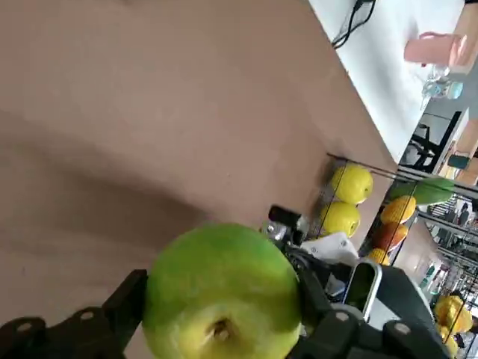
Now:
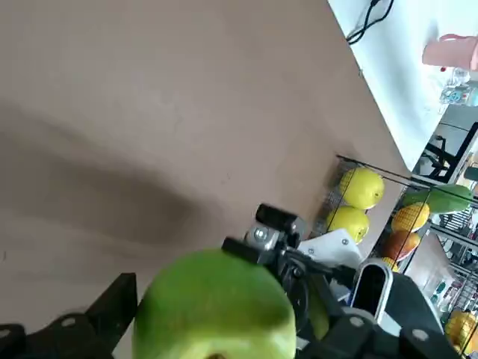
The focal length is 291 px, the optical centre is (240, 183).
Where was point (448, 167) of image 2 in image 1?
[433, 155]
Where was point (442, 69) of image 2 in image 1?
[423, 65]
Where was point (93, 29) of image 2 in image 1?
[98, 55]
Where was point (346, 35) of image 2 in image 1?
[331, 40]
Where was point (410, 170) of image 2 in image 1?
[397, 162]
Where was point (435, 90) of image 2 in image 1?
[417, 85]
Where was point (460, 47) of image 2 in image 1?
[438, 44]
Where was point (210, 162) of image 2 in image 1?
[210, 170]
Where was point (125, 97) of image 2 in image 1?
[129, 115]
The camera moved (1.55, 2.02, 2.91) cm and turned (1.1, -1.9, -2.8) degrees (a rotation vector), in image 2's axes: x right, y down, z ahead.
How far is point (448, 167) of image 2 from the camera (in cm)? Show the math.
Same point in image 1: (433, 155)
Lens distortion: small
With the camera's turn undone = (433, 155) rotated by (-1.1, 1.9, 2.8) degrees = (448, 170)
Shift in y = 170 − 167 = 3 px, too small to triangulate
Estimated depth ≈ 177.9 cm
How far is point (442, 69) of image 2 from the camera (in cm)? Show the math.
Same point in image 1: (423, 65)
Lens distortion: small
With the camera's turn undone = (423, 65) rotated by (-1.1, 1.9, 2.8) degrees = (441, 78)
Shift in y = 78 − 69 = 9 px, too small to triangulate
Estimated depth ≈ 103.7 cm
